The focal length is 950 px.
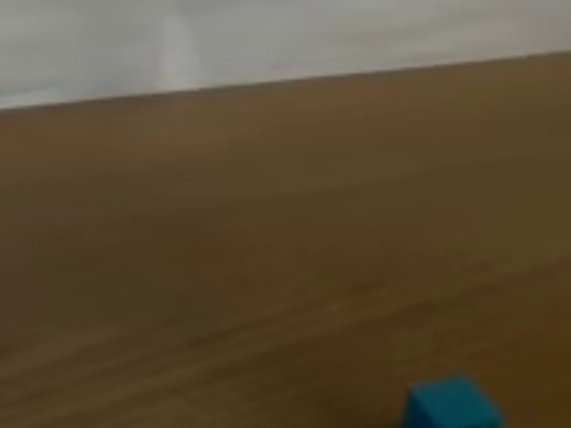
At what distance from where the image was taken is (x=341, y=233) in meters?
0.532

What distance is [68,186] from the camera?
54.8 centimetres

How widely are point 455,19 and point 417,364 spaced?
410 millimetres

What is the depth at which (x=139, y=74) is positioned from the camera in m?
0.672

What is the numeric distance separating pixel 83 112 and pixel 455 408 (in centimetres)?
36.7

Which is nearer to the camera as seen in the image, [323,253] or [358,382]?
[358,382]

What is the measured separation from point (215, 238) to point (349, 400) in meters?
0.139

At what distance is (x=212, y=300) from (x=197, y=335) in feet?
0.098

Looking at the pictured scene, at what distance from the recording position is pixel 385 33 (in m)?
0.750

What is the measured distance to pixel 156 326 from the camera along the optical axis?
436mm

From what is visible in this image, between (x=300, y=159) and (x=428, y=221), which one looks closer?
(x=428, y=221)

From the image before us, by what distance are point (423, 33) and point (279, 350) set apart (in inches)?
15.94

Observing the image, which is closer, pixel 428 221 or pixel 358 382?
pixel 358 382

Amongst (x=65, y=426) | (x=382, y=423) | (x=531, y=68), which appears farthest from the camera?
(x=531, y=68)

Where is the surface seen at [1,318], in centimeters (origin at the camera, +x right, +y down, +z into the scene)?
(-13.2, 4.9, 42.8)

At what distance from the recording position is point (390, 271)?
503mm

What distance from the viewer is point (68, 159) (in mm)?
575

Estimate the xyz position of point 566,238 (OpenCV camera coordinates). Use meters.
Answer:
(0.151, 0.014, 0.553)

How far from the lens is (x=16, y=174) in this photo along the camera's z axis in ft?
1.812

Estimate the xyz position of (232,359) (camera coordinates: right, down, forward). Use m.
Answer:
(-0.024, 0.064, 0.423)

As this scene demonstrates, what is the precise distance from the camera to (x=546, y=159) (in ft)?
2.129

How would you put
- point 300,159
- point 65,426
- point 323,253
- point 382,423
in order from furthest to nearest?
point 300,159, point 323,253, point 382,423, point 65,426

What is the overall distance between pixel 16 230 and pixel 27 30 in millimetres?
180
